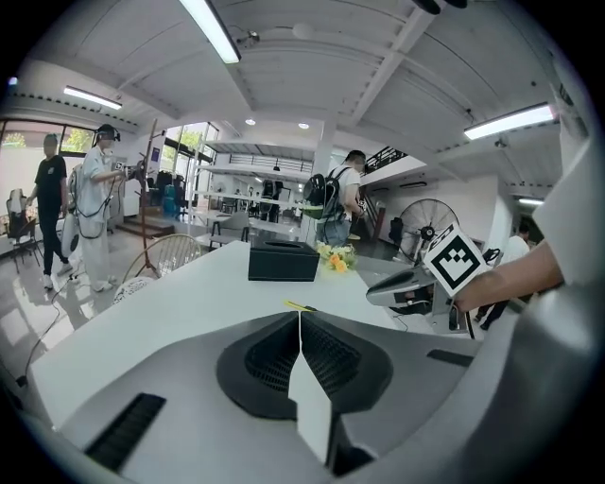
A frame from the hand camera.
Q1. Which would the camera see as farther away: the spot at x=382, y=267 or the spot at x=324, y=118?
[A] the spot at x=382, y=267
[B] the spot at x=324, y=118
A1. [A] the spot at x=382, y=267

Q2. Which one is more distant from the lens: the spot at x=187, y=285 or the spot at x=196, y=266?
[A] the spot at x=196, y=266
[B] the spot at x=187, y=285
A2. [A] the spot at x=196, y=266

Q3. i need the depth for the spot at x=307, y=251
[A] 159 mm
[B] 668 mm
[C] 257 mm
[D] 414 mm
A3. [D] 414 mm

Q4. Tell me if the spot at x=419, y=272 is farther away than the spot at x=202, y=233.
[A] Yes
[B] No
A4. [B] No

Q5. Could you work out the distance between the spot at x=324, y=118 and the spot at x=382, y=267?
[A] 2238 mm
[B] 3268 mm
A5. [B] 3268 mm

